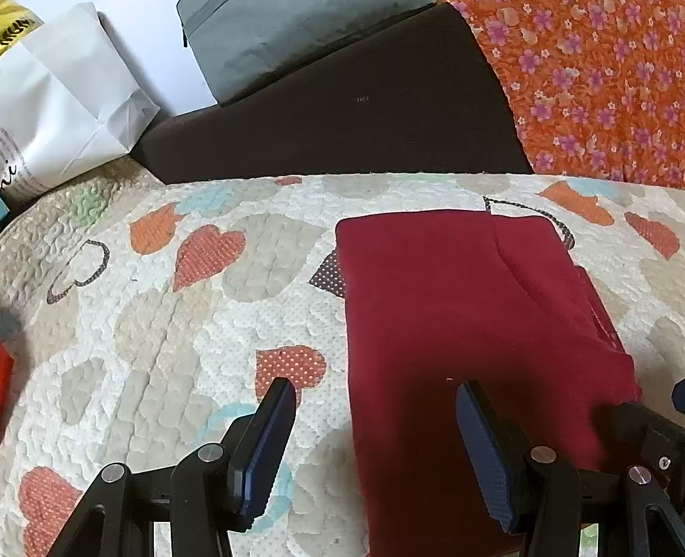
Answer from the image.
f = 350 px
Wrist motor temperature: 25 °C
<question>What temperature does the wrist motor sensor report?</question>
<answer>The wrist motor sensor reports 25 °C.</answer>
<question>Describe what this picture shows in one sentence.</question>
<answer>Black gripper fingers reach over a folded dark red cloth lying on a quilt printed with hearts, with a dark brown cushion-like object, a white bag and an orange floral fabric behind it.</answer>
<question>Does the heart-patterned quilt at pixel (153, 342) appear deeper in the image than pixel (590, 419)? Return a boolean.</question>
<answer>true</answer>
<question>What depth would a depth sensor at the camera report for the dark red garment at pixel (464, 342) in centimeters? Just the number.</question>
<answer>18.7</answer>
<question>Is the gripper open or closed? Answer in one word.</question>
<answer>Open</answer>
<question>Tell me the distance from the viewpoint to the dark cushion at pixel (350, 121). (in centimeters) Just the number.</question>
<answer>45.9</answer>
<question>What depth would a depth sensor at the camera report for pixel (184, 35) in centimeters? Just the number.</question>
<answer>46.0</answer>
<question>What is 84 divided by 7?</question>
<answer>It is 12</answer>
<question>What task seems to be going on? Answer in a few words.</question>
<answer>Folding or handling a cloth</answer>
